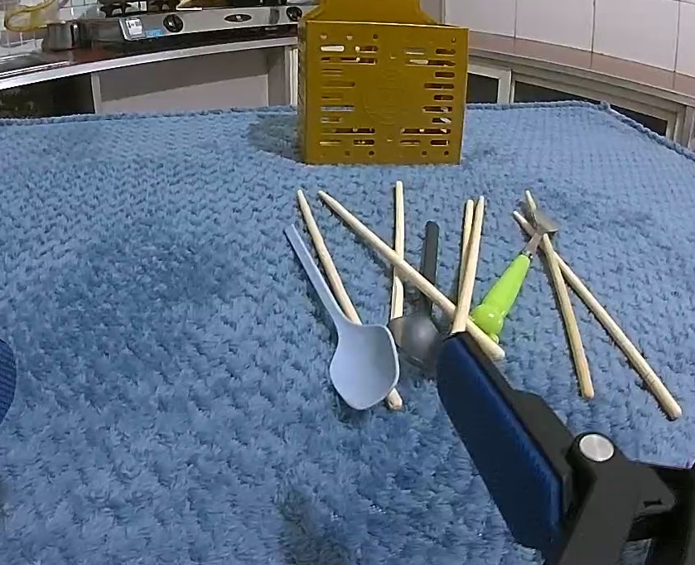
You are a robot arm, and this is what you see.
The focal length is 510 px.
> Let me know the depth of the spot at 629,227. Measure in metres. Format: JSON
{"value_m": 0.381}
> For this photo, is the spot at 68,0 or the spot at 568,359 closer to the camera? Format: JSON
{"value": "spot at 568,359"}
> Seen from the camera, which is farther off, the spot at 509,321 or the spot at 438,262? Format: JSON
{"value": "spot at 438,262"}
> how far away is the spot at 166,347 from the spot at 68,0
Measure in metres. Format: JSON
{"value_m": 1.587}
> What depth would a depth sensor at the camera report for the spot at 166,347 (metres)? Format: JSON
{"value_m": 0.234}
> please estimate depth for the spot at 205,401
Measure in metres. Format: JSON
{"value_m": 0.209}
